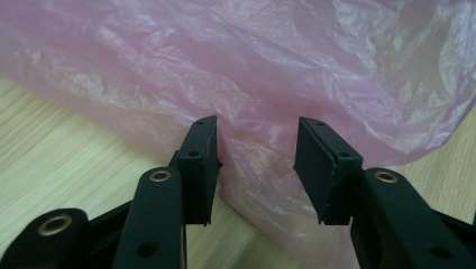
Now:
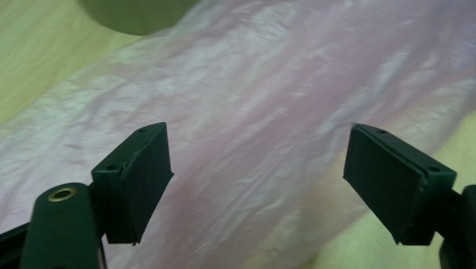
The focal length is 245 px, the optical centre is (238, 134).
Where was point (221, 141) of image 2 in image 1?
[216, 88]
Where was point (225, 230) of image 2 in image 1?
hidden
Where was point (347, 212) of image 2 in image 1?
hidden
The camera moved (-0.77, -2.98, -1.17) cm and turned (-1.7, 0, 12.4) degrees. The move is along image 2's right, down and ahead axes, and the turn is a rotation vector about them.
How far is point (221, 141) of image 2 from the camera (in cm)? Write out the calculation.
In image 1: (216, 88)
Lens distortion: small
Without the rotation = (216, 88) rotated by (1.7, 0, -12.4) degrees = (206, 86)
Parallax in y = 86 - 141 = -55 px
Pixels from centre = 86 - 134 = -48 px
Depth = (focal length · move down - pixels from centre · move ahead) / parallax = (245 · (-2.98) - (-48) · (-1.17)) / (-55) = (-730.1 - 56.16) / (-55) = -786.26 / (-55) = 14.3 cm
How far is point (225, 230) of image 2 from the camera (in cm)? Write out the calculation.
In image 1: hidden, so can't triangulate
Depth ≈ 12.1 cm
